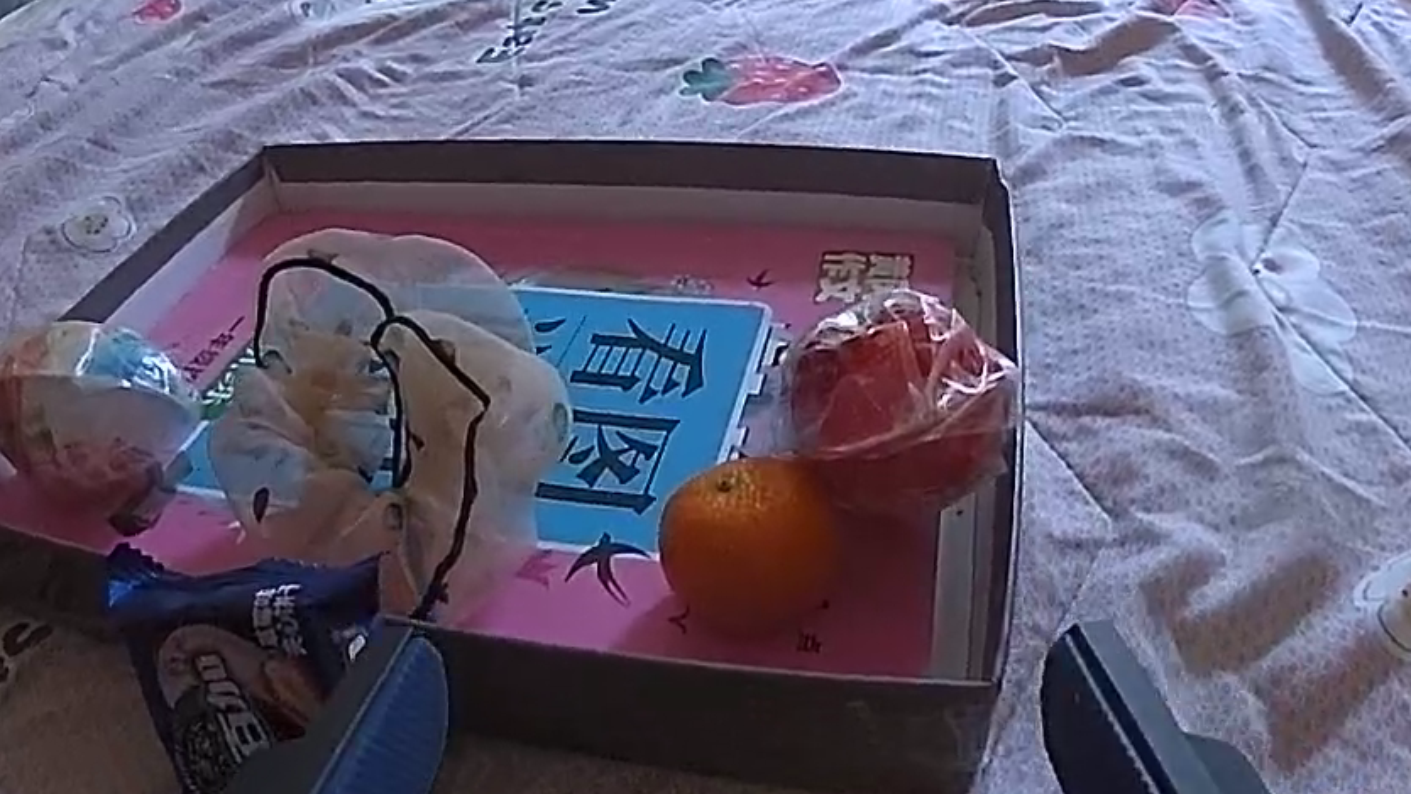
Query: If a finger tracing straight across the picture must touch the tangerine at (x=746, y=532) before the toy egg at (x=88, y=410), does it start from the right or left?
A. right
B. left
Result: A
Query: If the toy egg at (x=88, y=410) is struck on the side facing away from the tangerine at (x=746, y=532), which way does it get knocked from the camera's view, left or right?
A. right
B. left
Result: A
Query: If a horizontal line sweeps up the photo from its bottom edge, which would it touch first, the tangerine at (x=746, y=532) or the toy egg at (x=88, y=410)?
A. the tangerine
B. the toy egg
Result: A
